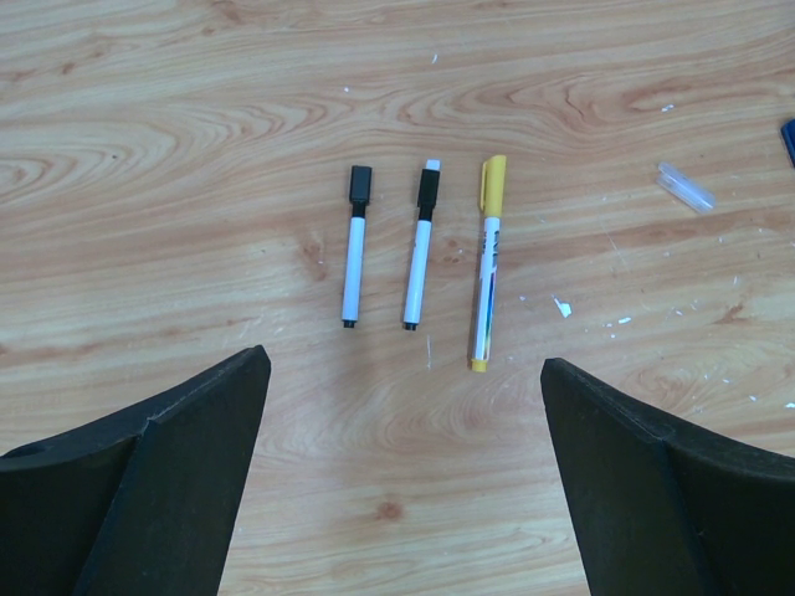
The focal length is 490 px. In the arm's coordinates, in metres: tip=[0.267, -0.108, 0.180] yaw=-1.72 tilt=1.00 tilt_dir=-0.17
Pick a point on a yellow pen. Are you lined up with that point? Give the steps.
Yellow pen: at (492, 183)
Spot straight below the gripper: (398, 363)
Error right in the picture ≈ 0.058 m
Error up in the picture ≈ 0.117 m
Picture right, in the arm's axes = (cos(yaw), sin(yaw)) = (cos(-1.72), sin(-1.72)) = (-0.149, -0.989)
Picture up, in the arm's axes = (-sin(yaw), cos(yaw)) = (0.989, -0.149)
Move = error right · picture right + error up · picture up = 0.058 · (-0.149, -0.989) + 0.117 · (0.989, -0.149) = (0.107, -0.075) m
New position = tip + move = (0.267, -0.108) + (0.107, -0.075) = (0.374, -0.183) m
Length of the move = √(0.107² + (-0.075)²) = 0.131 m
Lined up (within 0.02 m)? 0.131 ≥ 0.02, so no
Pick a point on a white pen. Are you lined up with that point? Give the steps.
White pen: at (429, 183)
Spot straight below the gripper: (398, 363)
Error right in the picture ≈ 0.017 m
Error up in the picture ≈ 0.115 m
Picture right, in the arm's axes = (cos(yaw), sin(yaw)) = (cos(-1.72), sin(-1.72)) = (-0.149, -0.989)
Picture up, in the arm's axes = (-sin(yaw), cos(yaw)) = (0.989, -0.149)
Move = error right · picture right + error up · picture up = 0.017 · (-0.149, -0.989) + 0.115 · (0.989, -0.149) = (0.111, -0.034) m
New position = tip + move = (0.267, -0.108) + (0.111, -0.034) = (0.378, -0.142) m
Length of the move = √(0.111² + (-0.034)²) = 0.116 m
Lined up (within 0.02 m)? 0.116 ≥ 0.02, so no
